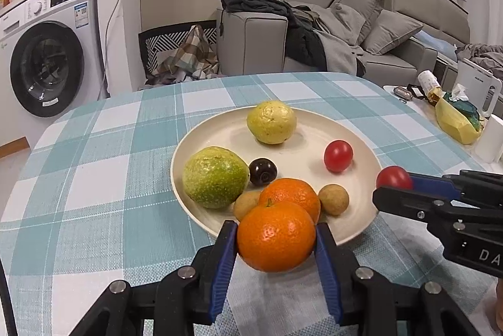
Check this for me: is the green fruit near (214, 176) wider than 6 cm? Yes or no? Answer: No.
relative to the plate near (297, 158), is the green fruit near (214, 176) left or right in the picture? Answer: Left.
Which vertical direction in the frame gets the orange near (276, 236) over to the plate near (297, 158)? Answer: Up.
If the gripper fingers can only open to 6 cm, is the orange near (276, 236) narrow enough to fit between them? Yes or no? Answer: Yes.
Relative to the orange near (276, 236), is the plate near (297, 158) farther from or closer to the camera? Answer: Farther.
